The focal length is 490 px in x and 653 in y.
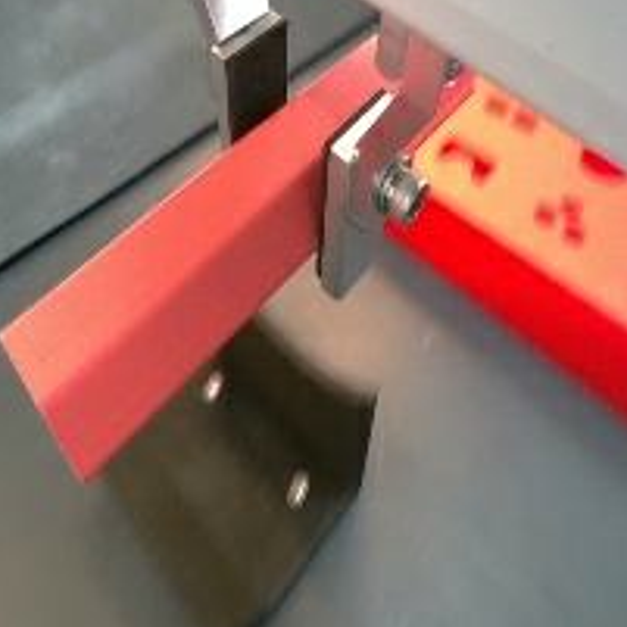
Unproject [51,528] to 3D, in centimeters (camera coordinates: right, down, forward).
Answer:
(-15.1, 9.3, 26.8)

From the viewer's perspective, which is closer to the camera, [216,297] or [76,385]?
[76,385]

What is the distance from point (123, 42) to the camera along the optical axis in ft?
1.403

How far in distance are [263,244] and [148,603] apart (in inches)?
7.58

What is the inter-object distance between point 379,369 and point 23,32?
0.355 meters

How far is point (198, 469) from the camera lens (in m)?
0.284

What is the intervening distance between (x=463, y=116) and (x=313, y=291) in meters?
0.166

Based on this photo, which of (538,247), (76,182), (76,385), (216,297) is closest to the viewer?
(76,385)

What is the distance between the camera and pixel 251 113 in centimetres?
15.1

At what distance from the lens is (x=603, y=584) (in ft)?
0.884

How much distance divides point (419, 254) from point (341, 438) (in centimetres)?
16.5

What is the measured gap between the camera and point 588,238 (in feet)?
1.094

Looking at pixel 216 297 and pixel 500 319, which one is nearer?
pixel 216 297

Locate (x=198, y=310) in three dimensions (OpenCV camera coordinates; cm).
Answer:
(-2.9, -0.1, 11.9)

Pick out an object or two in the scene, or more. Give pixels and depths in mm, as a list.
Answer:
- fixture (260,491): 279 mm

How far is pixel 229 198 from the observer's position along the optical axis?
0.410 feet

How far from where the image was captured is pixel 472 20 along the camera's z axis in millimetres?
70

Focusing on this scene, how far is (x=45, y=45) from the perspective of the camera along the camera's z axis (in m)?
0.393
